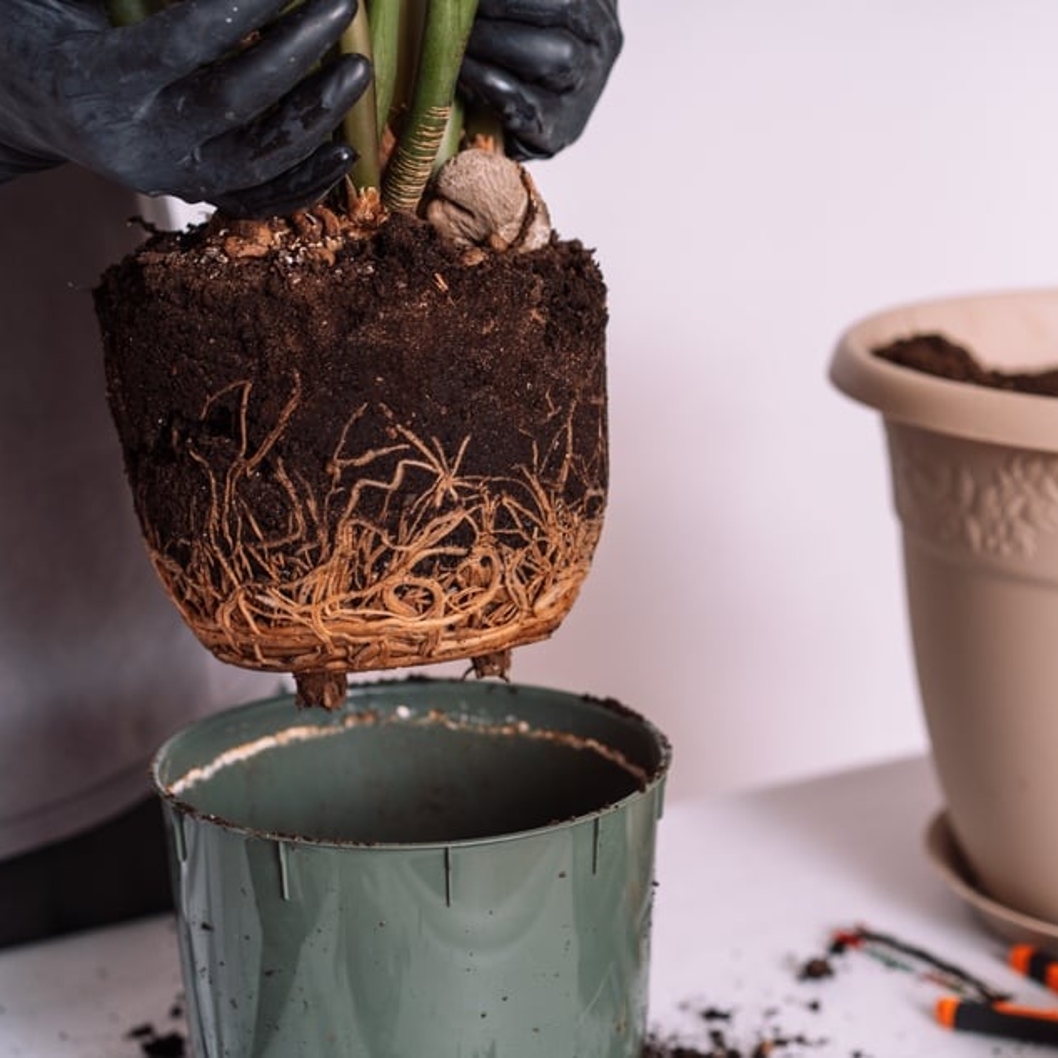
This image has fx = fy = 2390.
Euclidean distance the clump of dirt at (361, 439) to the spot at pixel (394, 166) (centimetres) = 10.5
the spot at pixel (394, 166) distance to camera (centimetres) = 85.4
the clump of dirt at (361, 439) camera range (centimetres) = 82.1
distance camera to the spot at pixel (1027, 628) (centimetres) = 104.4
nearer to lens (the spot at pixel (196, 513) / the spot at pixel (688, 910)) = spot at pixel (196, 513)
the spot at pixel (1027, 628) distance from the spot at pixel (688, 910) (centimetres) = 21.3
